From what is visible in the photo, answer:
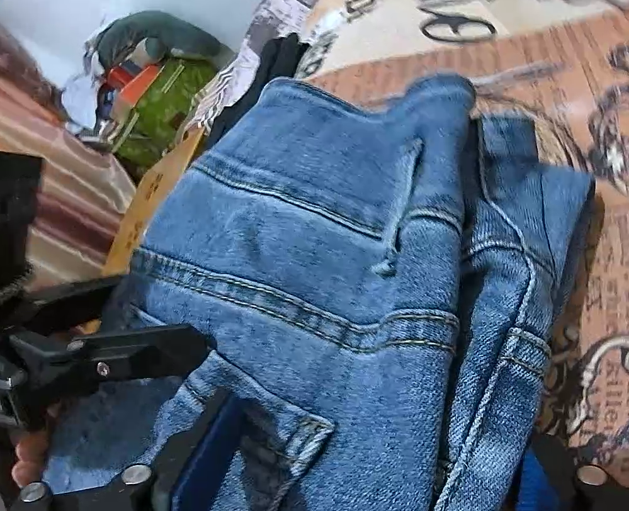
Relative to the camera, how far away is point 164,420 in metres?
0.124

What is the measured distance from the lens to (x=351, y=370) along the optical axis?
0.109m

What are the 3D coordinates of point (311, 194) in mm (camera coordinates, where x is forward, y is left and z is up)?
(151, 1, 24)

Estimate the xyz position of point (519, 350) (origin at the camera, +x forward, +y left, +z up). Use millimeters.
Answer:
(92, -55, -25)

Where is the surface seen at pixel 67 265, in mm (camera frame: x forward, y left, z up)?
(1523, 1131, -11)

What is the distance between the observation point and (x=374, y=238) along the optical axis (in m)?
0.132

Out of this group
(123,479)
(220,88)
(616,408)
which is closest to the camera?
(123,479)

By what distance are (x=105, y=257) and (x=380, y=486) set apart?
1857 mm

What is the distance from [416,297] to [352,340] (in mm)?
25

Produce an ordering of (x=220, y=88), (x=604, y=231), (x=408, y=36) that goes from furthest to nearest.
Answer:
(x=220, y=88), (x=408, y=36), (x=604, y=231)

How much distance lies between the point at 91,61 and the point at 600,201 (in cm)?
202.1

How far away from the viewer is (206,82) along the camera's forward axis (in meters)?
1.638

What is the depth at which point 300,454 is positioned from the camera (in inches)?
3.93

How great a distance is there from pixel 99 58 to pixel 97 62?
35 millimetres

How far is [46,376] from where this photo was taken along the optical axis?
106mm

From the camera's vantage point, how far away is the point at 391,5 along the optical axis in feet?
1.062

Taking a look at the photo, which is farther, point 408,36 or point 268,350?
point 408,36

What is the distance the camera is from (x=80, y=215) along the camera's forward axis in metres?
1.608

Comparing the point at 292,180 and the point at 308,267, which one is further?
the point at 292,180

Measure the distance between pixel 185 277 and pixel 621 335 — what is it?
166mm

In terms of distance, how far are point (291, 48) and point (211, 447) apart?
39.3 centimetres

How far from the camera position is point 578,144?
14.6cm

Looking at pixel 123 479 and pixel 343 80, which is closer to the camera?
pixel 123 479
